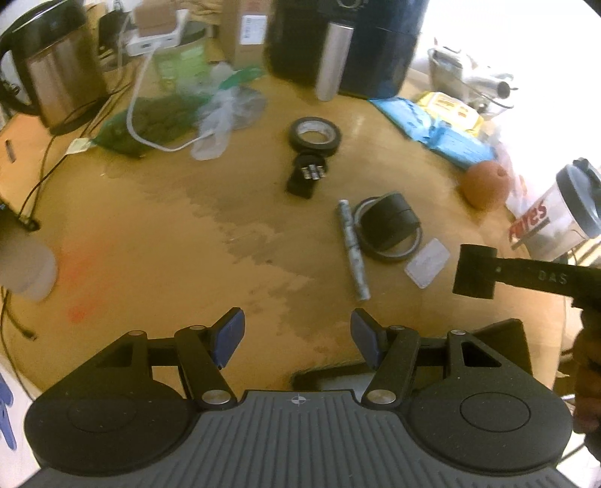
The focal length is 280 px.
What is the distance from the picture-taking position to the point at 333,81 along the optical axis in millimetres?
352

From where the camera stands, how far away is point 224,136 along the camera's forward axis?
35.3cm

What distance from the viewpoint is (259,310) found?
264 mm

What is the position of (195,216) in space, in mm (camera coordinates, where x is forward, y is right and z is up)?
(301, -116, 39)

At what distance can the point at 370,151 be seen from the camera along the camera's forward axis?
14.99 inches

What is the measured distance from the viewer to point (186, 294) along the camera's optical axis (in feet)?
0.85

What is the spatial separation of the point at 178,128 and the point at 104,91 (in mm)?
245

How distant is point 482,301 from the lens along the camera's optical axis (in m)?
0.29

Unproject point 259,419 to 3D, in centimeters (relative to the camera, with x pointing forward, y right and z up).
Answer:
(5.3, -0.9, -3.7)

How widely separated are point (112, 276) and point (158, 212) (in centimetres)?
9.2

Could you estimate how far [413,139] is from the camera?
393 mm

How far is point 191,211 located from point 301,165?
0.14 m

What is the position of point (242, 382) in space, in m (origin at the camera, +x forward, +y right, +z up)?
(0.231, -0.051, -0.120)

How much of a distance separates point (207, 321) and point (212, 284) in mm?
38

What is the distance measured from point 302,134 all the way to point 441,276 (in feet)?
0.87

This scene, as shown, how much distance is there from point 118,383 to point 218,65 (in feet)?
1.68

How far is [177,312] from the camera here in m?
0.25

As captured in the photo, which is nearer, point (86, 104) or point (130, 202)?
point (130, 202)

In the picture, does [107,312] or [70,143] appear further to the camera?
[70,143]

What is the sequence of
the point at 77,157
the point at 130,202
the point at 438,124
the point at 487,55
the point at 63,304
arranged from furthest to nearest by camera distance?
the point at 487,55 > the point at 438,124 > the point at 77,157 > the point at 130,202 > the point at 63,304

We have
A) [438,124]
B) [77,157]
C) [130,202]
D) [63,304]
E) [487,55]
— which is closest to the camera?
[63,304]

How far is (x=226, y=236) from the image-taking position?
11.58 inches

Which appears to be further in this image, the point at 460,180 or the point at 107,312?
the point at 460,180
